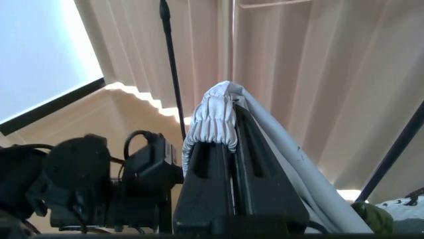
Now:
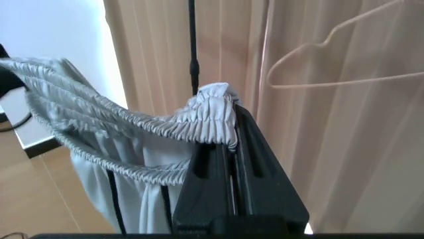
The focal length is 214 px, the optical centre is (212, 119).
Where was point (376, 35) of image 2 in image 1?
out of view
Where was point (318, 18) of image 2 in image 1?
out of view
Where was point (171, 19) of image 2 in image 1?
out of view
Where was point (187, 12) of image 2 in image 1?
out of view
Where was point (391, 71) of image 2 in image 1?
out of view
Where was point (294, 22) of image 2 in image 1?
out of view
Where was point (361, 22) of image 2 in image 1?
out of view
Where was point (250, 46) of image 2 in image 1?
out of view
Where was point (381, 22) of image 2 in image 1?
out of view
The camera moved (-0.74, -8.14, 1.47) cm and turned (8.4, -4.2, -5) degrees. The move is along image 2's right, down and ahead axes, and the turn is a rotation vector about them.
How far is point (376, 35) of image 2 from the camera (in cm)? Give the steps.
Same point in image 1: out of view, so can't triangulate
Depth ≈ 58.3 cm
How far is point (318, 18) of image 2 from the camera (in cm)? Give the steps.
Same point in image 1: out of view, so can't triangulate
Depth ≈ 64.6 cm
